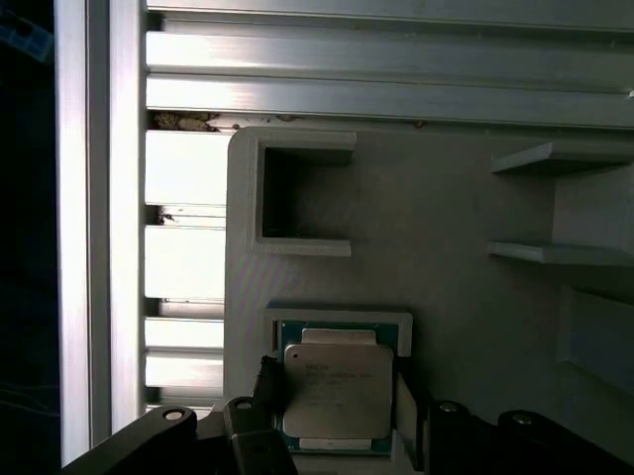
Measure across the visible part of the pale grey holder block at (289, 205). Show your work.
Real size ≈ 3.9 cm
Opposite edges: (288, 253), (292, 130)
Apparent size = √((292 − 288)² + (253 − 130)²) = 123 px
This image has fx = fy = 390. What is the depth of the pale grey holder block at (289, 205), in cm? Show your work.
Depth = focal length × real size / apparent size = 390 × 3.9 / 123 = 12.4 cm
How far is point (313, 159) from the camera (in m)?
0.147
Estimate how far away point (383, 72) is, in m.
0.163
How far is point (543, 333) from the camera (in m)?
0.165
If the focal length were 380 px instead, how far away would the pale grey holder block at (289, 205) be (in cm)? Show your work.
Depth = focal length × real size / apparent size = 380 × 3.9 / 123 = 12.0 cm
